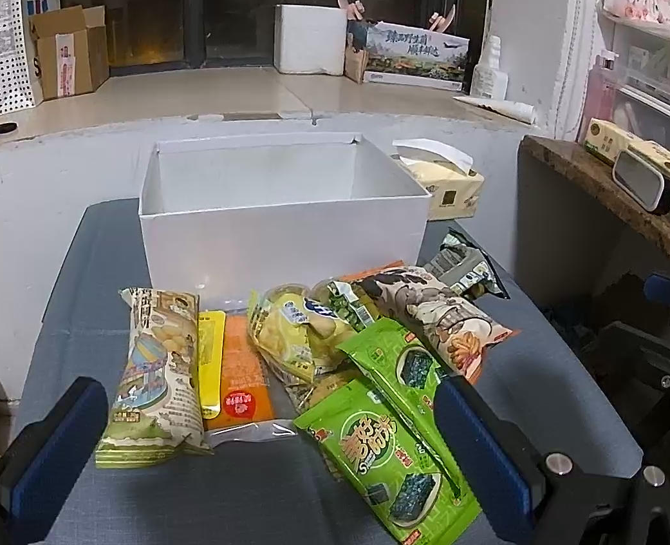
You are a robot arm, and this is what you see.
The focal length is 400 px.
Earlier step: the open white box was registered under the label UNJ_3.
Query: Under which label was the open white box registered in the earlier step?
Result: The label UNJ_3
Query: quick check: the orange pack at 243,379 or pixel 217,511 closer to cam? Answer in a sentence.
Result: Of the orange pack at 243,379 and pixel 217,511, the shallower in depth is pixel 217,511.
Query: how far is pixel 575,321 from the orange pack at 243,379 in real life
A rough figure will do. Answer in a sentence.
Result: The actual distance between the orange pack at 243,379 and pixel 575,321 is close to 49 inches.
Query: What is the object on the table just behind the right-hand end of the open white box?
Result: It is a pack of tissues with a white tissue protruding from the top.
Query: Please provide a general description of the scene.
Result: A collection of packaged snacks in various colours lies on a grey-blue covered table, in front of an open white box. Behind the table is a ledge holding several boxes and a white bottle, and two gripper fingers are visible at the lower edges of the view.
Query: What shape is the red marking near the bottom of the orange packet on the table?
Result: Circle
